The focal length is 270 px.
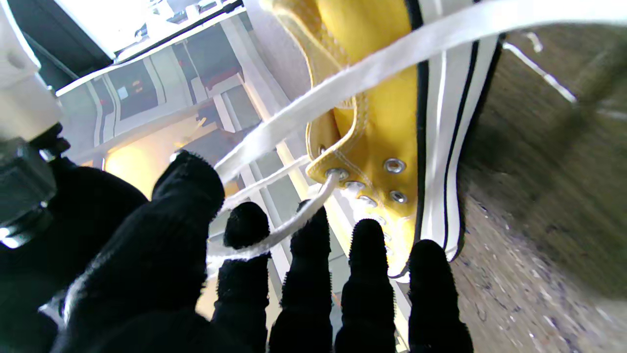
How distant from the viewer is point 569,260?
10.2 cm

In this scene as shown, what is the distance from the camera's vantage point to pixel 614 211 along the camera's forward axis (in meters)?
0.08

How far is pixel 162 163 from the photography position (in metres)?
0.65

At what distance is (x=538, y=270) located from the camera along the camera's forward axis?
0.12 m

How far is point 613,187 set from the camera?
0.08 metres

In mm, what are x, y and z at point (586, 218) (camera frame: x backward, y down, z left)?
(-90, 10, -97)

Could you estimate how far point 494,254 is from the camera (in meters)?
0.14

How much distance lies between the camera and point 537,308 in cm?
12.9

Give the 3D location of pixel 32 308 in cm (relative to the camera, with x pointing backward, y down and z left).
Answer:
(-12.3, 5.6, 12.8)

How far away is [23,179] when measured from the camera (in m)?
0.09

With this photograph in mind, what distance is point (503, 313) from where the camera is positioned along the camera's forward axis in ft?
0.52

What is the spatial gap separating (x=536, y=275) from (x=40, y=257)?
0.23m

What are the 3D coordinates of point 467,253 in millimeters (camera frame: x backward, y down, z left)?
(-167, 40, -102)

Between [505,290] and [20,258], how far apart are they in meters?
0.25
